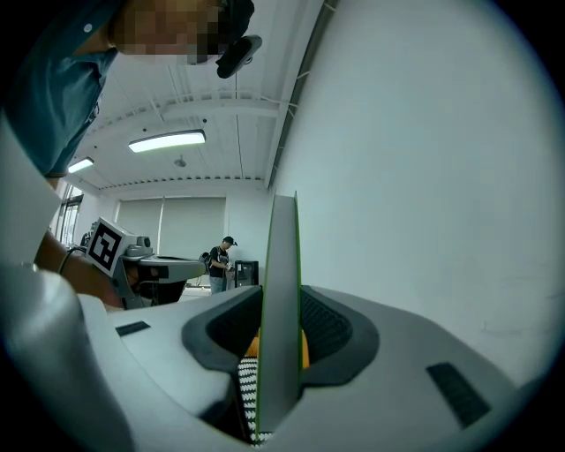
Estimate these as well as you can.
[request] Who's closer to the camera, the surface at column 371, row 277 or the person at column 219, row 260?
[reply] surface at column 371, row 277
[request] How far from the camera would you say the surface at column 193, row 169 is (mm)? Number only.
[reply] 2273
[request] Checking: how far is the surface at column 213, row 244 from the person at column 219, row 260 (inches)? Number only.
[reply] 27.6
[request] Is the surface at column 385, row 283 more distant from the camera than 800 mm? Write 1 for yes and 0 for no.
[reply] 0
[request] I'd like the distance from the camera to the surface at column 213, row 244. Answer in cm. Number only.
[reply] 264.7
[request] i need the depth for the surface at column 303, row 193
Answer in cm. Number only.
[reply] 116.6
